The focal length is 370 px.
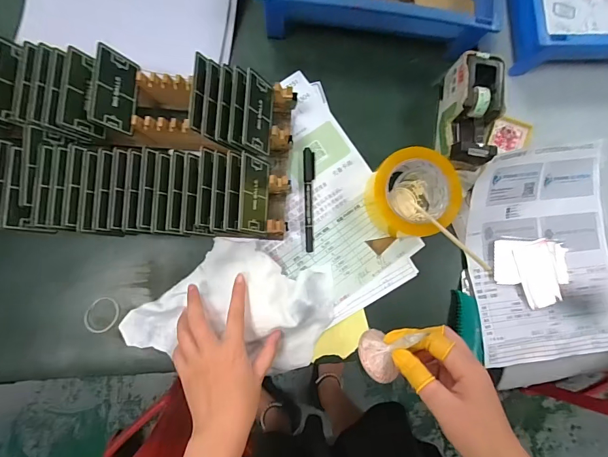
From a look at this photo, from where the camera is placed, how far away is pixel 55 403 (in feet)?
3.664

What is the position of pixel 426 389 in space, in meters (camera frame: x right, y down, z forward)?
(0.106, 0.139, 0.319)

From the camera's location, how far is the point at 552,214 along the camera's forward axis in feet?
1.699

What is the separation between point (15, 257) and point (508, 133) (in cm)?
67.3

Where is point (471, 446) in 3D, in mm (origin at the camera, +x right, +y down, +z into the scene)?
(135, 176, 297)

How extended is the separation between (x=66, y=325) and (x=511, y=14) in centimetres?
72.4

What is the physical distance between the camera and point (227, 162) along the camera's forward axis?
0.380 meters

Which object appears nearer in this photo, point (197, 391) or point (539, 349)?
point (197, 391)

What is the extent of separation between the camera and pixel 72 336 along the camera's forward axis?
1.508 ft

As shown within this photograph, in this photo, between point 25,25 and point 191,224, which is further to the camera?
point 25,25

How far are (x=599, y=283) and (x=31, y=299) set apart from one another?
2.467ft

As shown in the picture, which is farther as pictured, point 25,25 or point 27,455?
point 27,455

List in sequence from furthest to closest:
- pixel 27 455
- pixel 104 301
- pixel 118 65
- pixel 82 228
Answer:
pixel 27 455 > pixel 104 301 > pixel 118 65 > pixel 82 228

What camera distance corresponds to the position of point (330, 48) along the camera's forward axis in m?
0.526

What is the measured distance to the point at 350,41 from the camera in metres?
0.532

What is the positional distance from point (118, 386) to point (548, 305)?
1.169 meters

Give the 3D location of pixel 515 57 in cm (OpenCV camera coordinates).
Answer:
(29.8, -24.1, 51.8)

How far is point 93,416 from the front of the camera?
3.685 feet

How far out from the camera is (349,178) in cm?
50.2

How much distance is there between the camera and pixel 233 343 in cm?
39.6

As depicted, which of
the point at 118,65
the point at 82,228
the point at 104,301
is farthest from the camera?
the point at 104,301

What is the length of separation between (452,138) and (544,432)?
128.6 centimetres

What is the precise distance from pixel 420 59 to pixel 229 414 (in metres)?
0.517
